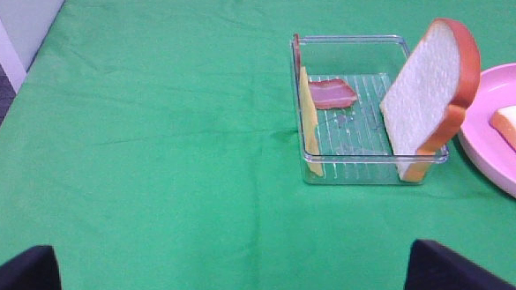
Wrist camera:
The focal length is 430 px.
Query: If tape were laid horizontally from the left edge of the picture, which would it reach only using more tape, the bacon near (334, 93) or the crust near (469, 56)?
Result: the crust
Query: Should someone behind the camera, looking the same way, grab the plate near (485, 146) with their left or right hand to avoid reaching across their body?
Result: right
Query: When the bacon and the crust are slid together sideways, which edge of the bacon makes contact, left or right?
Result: right
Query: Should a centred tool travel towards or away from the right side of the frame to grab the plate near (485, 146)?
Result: towards
